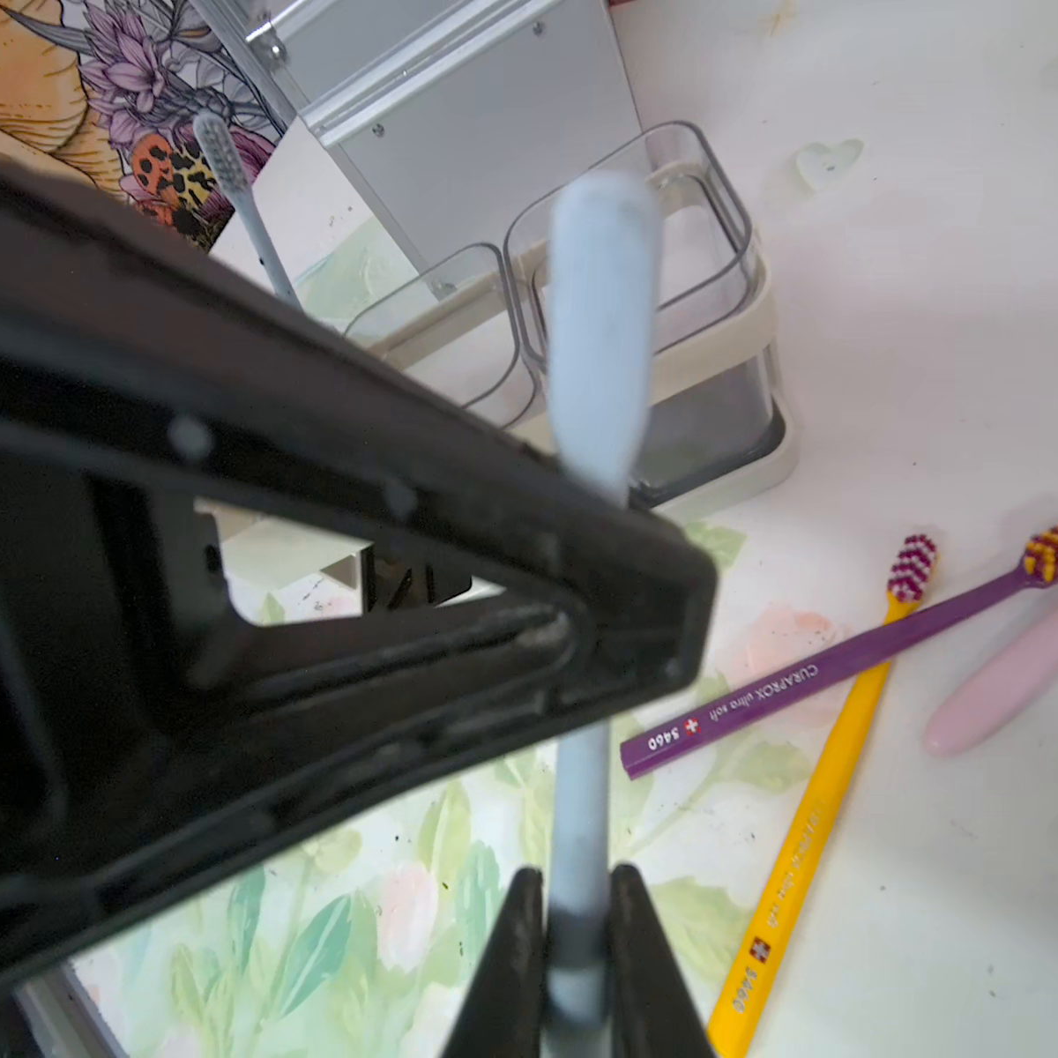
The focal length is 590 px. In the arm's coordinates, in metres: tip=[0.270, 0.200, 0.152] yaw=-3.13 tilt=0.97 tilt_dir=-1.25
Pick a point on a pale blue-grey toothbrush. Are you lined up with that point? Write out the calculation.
Pale blue-grey toothbrush: pixel (574, 823)
Going straight down, the gripper lands at: (740, 872)
Error right in the image: about 0.007 m, after correcting for the viewing angle (in raw pixels, the point is left of the landing spot)
Error up in the image: about 0.009 m
Image right, in the arm's axes = (cos(yaw), sin(yaw)) = (cos(-3.13), sin(-3.13)) = (-1.000, -0.012)
Image up, in the arm's axes = (-sin(yaw), cos(yaw)) = (0.012, -1.000)
Move = error right * image right + error up * image up = 0.007 * (-1.000, -0.012) + 0.009 * (0.012, -1.000) = (-0.007, -0.009) m
Goal = tip + move = (0.270, 0.200) + (-0.007, -0.009) = (0.263, 0.191) m
Distance to move = sqrt((-0.007)^2 + (-0.009)^2) = 0.011 m
Lined up (within 0.02 m)? 0.011 < 0.02, so yes
